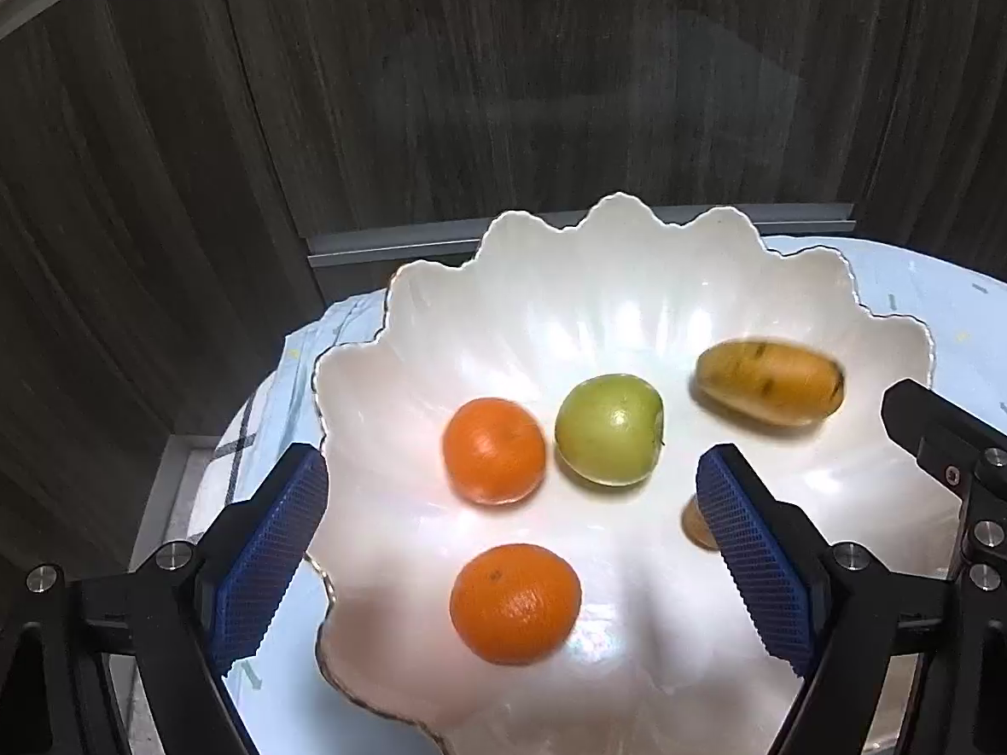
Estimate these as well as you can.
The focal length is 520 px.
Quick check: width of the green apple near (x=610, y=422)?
I'd say 4.4 centimetres.
